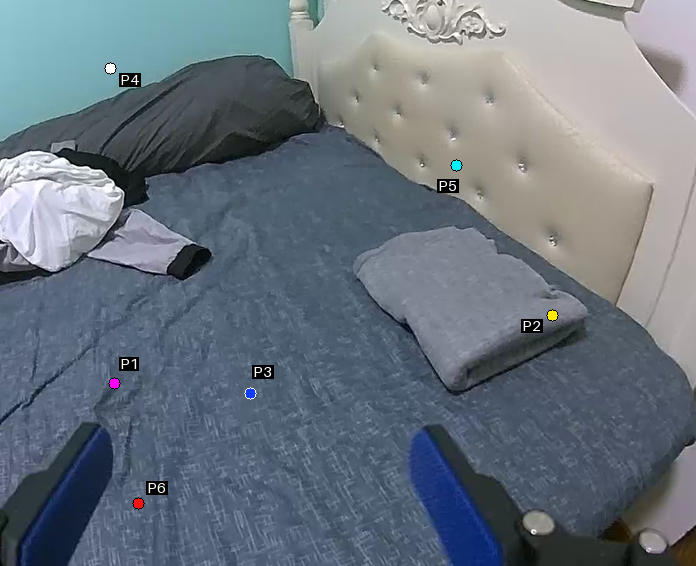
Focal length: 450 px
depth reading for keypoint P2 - 501 millimeters
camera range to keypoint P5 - 855 millimeters
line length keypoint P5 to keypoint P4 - 999 millimeters
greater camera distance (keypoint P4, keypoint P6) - keypoint P4
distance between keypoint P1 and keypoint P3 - 184 millimeters
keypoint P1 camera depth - 507 millimeters
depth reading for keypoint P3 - 504 millimeters
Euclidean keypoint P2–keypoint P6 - 506 millimeters
